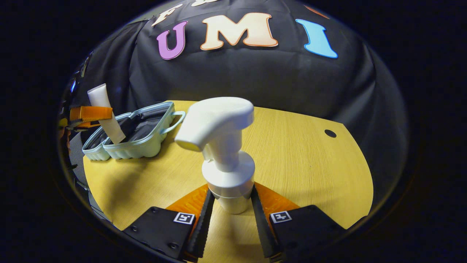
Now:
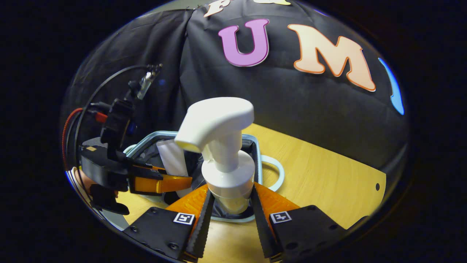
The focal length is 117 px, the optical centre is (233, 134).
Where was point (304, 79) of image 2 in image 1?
[210, 55]
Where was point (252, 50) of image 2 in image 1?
[175, 45]
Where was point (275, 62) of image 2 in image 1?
[191, 50]
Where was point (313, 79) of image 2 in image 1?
[217, 53]
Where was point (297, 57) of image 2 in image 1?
[203, 42]
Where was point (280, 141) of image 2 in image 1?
hidden
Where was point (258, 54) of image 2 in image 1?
[179, 47]
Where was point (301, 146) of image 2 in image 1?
hidden
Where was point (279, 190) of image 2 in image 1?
hidden
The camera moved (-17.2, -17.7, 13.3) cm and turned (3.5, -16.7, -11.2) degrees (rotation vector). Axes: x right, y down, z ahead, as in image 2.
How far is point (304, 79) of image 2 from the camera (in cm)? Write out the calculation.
Match in image 1: (210, 55)
Lens distortion: too large to triangulate
Depth by eye ≈ 36.3 cm
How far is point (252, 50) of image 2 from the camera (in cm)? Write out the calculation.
Match in image 1: (175, 45)
Lens distortion: too large to triangulate
Depth by eye ≈ 42.6 cm
